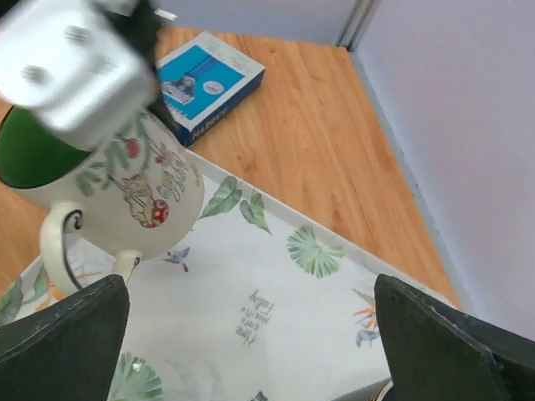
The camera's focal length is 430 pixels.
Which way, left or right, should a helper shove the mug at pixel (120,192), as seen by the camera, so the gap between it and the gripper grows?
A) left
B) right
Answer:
A)
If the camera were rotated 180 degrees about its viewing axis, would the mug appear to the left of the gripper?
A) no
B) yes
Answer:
A)
